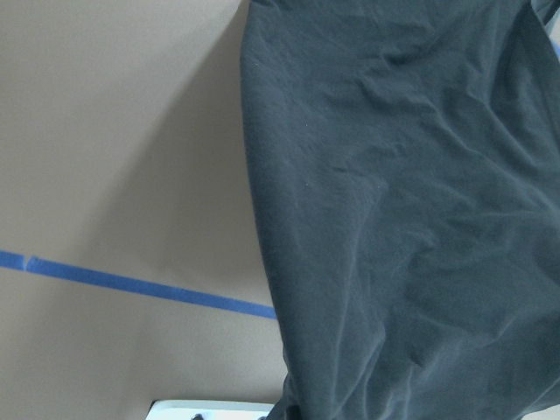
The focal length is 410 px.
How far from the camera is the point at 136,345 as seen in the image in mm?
298

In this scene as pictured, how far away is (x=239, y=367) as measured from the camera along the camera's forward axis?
339 millimetres

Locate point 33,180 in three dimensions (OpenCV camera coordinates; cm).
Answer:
(-15.3, -2.0, 25.2)

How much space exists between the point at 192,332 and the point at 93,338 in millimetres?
71

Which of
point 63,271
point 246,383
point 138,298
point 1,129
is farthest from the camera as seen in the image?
point 246,383

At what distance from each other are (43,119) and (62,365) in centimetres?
16.4

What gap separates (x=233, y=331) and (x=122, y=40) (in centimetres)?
22.9

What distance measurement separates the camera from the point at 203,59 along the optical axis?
293mm

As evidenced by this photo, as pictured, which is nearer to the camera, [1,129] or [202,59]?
[1,129]

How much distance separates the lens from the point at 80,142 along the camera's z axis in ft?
0.86

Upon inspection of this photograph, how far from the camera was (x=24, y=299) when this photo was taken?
0.26 meters

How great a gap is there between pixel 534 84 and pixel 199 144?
33.4 centimetres

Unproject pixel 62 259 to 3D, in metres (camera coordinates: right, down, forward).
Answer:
(-0.142, 0.031, 0.265)

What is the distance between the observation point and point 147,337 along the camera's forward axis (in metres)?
0.30

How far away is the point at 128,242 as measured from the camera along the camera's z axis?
28.5 cm

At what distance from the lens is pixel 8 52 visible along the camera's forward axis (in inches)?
9.27

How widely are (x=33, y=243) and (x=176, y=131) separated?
4.63 inches

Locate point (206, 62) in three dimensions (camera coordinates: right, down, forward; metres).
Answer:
(-0.053, -0.109, 0.295)

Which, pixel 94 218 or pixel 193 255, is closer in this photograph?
pixel 94 218

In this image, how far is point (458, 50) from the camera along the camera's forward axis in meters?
0.38

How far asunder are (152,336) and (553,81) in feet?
1.44

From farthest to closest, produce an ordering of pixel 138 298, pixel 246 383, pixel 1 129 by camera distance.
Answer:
pixel 246 383 → pixel 138 298 → pixel 1 129

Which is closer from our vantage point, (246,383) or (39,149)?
(39,149)
